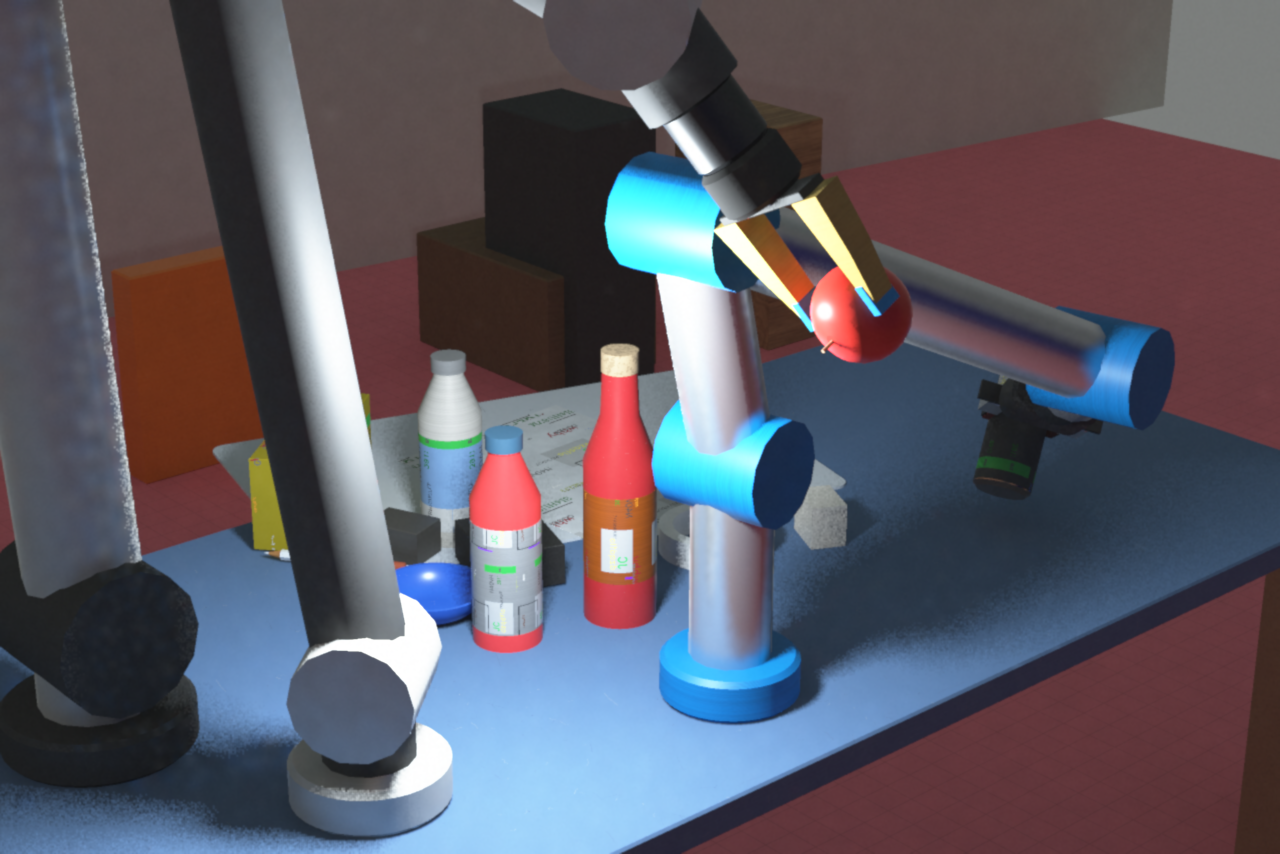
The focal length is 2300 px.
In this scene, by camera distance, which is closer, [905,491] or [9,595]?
[9,595]

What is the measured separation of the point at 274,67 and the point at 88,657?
17.81 inches

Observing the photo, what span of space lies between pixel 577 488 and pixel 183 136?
3416mm

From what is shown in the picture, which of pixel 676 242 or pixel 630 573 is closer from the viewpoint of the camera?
pixel 676 242

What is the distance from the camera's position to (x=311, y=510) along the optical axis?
1.518 metres

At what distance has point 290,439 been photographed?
1.501 meters

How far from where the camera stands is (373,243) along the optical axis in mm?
5722

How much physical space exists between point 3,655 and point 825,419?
867 mm

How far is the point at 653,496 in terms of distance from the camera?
1.855 metres

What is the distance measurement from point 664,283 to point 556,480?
58.5 cm

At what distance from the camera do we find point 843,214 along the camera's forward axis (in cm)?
139.7

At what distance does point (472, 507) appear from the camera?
1.809 m

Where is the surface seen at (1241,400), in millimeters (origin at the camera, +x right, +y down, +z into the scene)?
(1273, -56, 4873)

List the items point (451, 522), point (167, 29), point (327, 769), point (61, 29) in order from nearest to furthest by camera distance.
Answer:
point (61, 29), point (327, 769), point (451, 522), point (167, 29)

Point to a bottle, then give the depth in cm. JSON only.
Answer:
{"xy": [448, 443], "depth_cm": 198.3}

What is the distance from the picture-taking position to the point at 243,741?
5.596ft

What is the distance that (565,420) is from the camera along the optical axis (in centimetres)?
230.5

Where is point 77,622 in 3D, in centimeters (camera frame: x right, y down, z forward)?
(-38.9, 13.5, 159.2)
